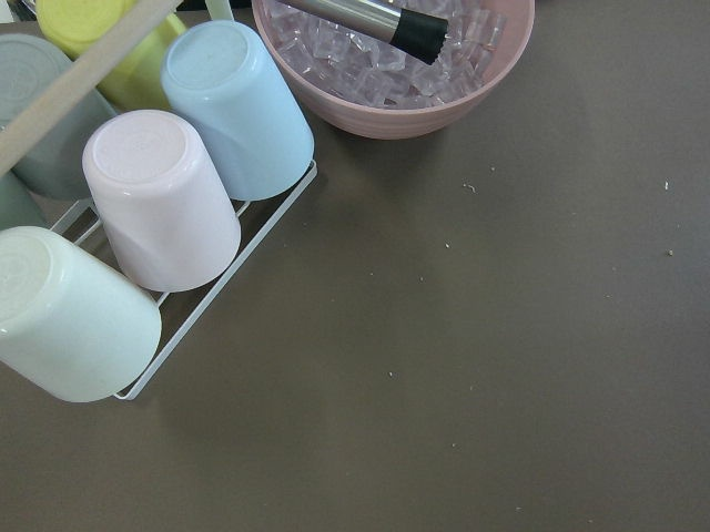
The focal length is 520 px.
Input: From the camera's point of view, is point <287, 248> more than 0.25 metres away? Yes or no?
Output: yes
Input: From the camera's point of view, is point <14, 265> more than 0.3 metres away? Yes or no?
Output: no
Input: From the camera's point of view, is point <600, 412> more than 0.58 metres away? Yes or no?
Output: no
